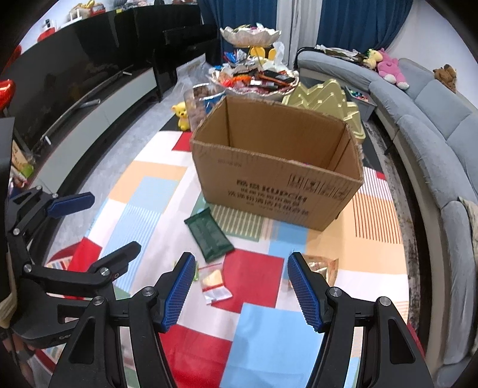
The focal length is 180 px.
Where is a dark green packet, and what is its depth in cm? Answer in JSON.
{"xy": [213, 243], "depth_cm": 30.2}
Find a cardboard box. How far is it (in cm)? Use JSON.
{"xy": [276, 161], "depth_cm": 20.8}
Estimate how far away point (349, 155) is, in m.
0.25
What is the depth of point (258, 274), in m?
0.28
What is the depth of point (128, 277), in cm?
27.0
